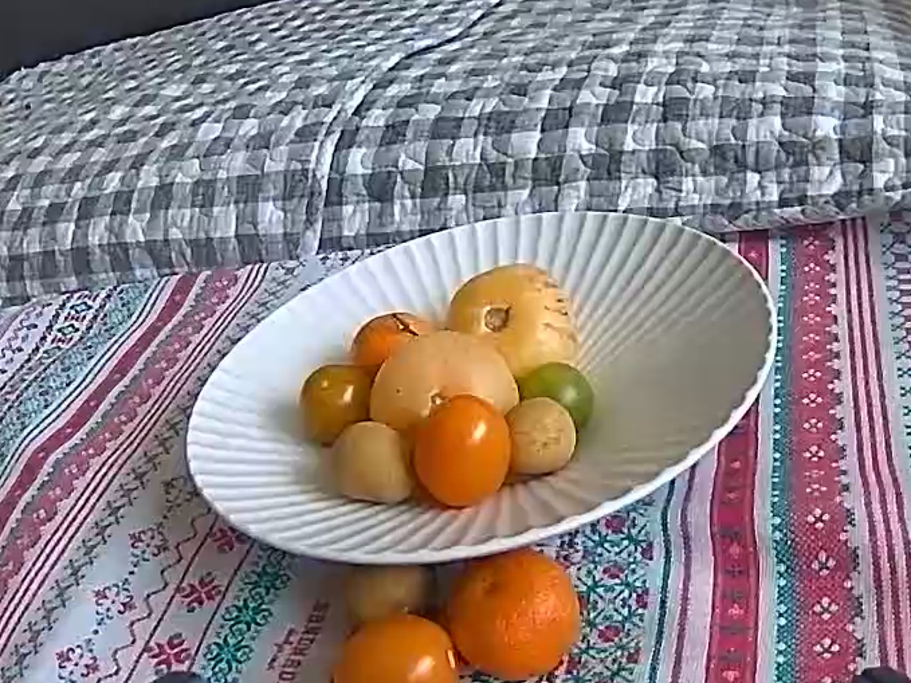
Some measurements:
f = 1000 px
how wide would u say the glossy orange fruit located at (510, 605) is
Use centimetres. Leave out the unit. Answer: 3.7
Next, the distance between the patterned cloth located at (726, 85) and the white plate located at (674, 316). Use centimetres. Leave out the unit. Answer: 17.8
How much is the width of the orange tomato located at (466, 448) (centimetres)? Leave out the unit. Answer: 3.4
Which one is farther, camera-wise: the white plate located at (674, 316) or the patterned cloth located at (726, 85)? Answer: patterned cloth
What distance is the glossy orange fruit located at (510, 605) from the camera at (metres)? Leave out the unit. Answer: 0.273
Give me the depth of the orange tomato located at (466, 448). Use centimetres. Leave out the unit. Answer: 30.8
